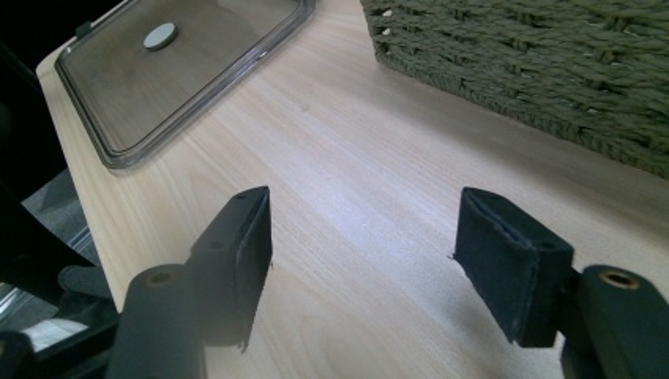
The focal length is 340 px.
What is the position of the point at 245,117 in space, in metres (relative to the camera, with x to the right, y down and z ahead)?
(-0.059, -0.047, 0.228)

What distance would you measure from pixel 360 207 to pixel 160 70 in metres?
0.248

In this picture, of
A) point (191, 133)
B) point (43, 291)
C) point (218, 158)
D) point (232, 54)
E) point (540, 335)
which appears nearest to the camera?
point (540, 335)

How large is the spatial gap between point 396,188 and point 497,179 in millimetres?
43

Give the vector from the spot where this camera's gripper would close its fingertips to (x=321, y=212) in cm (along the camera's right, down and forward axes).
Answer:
(-1.5, 0.5, 5.5)

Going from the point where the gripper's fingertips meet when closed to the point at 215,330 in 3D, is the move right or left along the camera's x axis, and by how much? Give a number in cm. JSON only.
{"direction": "left", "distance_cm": 3.4}

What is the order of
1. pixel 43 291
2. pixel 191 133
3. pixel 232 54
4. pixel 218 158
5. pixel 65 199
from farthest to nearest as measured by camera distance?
pixel 65 199 → pixel 43 291 → pixel 232 54 → pixel 191 133 → pixel 218 158

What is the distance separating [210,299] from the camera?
0.070 meters

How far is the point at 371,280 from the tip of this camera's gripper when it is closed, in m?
0.043

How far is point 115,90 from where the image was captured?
1.023ft

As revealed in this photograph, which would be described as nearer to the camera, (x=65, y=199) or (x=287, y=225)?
(x=287, y=225)

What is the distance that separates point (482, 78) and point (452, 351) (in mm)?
116

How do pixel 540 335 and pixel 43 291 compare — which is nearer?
pixel 540 335

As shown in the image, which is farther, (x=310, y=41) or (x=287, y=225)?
(x=310, y=41)

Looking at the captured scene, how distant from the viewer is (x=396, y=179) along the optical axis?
16.3 cm

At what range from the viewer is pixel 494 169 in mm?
149

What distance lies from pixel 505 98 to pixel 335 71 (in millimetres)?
109

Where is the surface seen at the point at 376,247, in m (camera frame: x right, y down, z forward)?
(0.018, 0.025, 0.148)

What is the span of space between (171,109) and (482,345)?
25.7cm

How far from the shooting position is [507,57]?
5.40 inches

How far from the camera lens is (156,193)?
21.7 cm

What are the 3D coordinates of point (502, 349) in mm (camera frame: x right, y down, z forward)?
(56, 54, 113)

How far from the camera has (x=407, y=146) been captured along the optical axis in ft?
0.562

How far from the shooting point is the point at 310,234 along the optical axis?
0.163m

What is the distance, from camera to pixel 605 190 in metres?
0.129

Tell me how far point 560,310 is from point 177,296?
75 millimetres

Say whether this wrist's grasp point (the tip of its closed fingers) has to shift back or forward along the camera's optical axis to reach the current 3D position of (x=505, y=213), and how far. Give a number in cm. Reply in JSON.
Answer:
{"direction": "back", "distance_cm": 3.1}
